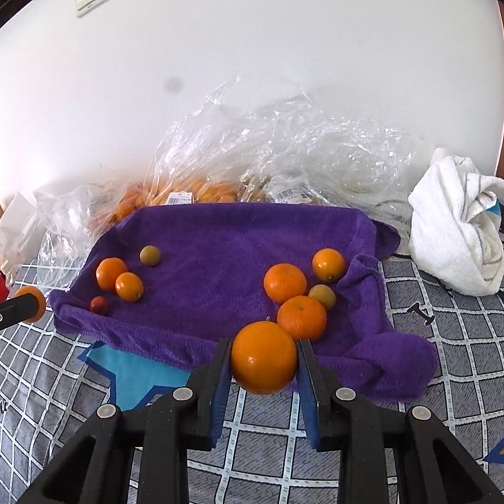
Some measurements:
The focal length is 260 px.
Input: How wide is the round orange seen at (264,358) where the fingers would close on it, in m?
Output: 0.028 m.
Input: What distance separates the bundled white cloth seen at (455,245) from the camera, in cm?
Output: 20.1 cm.
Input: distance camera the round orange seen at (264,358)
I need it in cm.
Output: 9.9 cm.
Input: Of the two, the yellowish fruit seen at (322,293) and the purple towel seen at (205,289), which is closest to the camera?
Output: The yellowish fruit.
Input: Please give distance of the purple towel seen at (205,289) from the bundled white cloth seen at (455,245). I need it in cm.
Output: 26.7 cm.
